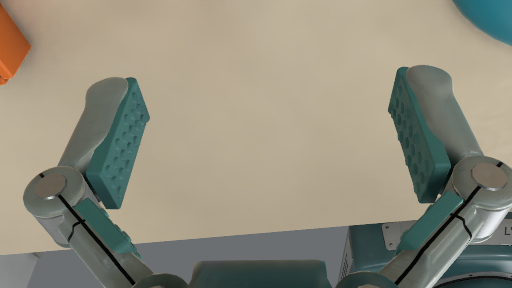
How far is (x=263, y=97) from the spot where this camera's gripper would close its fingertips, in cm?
20.3

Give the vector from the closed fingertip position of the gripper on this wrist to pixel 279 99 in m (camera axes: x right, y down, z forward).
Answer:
(0.015, -0.019, 0.203)

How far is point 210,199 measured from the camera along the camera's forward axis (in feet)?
1.40

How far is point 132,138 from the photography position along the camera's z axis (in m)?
0.11

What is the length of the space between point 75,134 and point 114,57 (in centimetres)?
20.9

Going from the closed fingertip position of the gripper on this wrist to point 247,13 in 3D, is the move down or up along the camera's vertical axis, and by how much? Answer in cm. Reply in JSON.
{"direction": "up", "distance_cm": 6.8}

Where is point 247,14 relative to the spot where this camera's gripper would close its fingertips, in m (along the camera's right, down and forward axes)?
(-0.008, -0.068, 0.148)

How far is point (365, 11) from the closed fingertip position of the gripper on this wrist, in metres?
0.17

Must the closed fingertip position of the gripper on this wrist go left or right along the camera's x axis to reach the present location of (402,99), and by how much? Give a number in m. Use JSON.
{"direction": "right", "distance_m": 0.035}

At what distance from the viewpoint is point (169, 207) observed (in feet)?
1.45

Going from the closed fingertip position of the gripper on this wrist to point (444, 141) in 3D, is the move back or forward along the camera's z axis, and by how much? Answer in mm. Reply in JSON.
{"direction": "back", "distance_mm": 27}

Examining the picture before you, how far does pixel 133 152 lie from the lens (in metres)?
0.11

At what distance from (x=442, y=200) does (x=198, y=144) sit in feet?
0.96

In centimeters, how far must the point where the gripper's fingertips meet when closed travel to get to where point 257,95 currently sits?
20.2

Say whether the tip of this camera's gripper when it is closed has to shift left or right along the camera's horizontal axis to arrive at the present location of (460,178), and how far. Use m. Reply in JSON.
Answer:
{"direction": "right", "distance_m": 0.039}

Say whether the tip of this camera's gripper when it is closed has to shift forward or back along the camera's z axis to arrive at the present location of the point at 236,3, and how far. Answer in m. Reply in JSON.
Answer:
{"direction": "forward", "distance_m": 0.143}

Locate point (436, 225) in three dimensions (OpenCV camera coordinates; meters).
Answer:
(0.034, 0.015, 0.079)

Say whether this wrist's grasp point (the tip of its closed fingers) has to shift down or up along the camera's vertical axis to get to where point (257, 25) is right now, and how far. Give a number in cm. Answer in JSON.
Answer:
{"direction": "up", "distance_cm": 6.2}

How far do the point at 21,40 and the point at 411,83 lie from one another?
0.27 meters

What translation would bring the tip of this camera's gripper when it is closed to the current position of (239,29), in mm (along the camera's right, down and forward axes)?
(-14, -60, 157)
